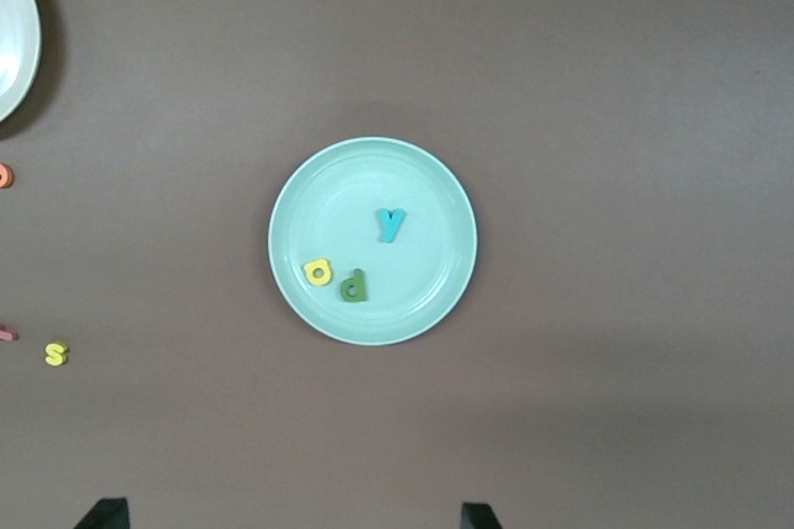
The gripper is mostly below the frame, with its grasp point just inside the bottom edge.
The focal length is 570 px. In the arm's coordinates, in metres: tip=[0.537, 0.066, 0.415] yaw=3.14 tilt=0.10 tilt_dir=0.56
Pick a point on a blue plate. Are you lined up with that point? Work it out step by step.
Blue plate: pixel (373, 223)
Spot straight below the gripper: (358, 298)
Gap right in the picture ≈ 0.015 m
Gap up in the picture ≈ 0.074 m
Picture right, in the arm's axes = (cos(yaw), sin(yaw)) = (cos(3.14), sin(3.14)) = (-1.000, 0.002)
Picture up, in the arm's axes = (-sin(yaw), cos(yaw)) = (-0.002, -1.000)
Move = gap right * picture right + gap up * picture up = 0.015 * (-1.000, 0.002) + 0.074 * (-0.002, -1.000) = (-0.015, -0.074) m
Target = tip + move = (0.537, 0.066) + (-0.015, -0.074) = (0.522, -0.008) m
Distance to move = sqrt((-0.015)^2 + (-0.074)^2) = 0.076 m
Lined up (within 0.02 m)? 0.076 >= 0.02, so no
